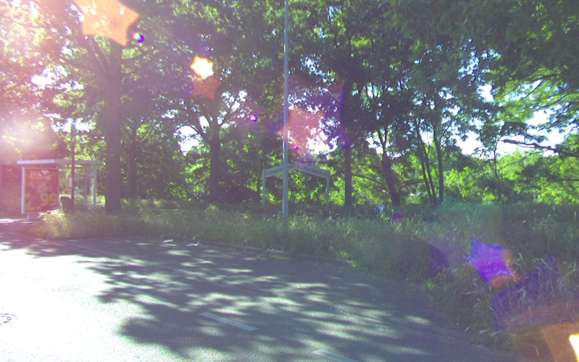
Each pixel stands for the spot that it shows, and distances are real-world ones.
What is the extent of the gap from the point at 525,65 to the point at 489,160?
56.4 feet

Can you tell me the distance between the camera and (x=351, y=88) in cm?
1768

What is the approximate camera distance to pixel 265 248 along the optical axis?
396 inches

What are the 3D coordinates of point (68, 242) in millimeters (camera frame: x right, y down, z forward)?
(-5933, 1615, 12992)

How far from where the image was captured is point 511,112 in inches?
957

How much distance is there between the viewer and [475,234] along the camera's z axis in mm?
6579

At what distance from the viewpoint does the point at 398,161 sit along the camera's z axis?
19.8 m

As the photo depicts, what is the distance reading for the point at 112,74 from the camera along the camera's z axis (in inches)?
605

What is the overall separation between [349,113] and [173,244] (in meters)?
6.68

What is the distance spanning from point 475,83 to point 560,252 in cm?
723

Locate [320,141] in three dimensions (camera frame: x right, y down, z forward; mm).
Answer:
(1273, -1516, 17770)

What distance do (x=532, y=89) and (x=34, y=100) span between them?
1092 inches

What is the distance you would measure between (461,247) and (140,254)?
22.9 feet

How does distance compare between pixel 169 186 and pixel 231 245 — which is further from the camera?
pixel 169 186

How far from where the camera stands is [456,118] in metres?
21.3

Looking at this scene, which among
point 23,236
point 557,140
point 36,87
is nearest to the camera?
point 23,236

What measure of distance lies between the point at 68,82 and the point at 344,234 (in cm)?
2190

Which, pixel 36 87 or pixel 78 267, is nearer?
pixel 78 267

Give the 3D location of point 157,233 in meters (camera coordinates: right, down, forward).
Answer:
(-3.76, 1.46, 13.61)

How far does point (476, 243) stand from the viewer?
6.37m

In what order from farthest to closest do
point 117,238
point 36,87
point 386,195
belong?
point 386,195
point 36,87
point 117,238

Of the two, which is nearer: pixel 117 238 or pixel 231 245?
pixel 231 245

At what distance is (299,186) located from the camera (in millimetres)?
32257
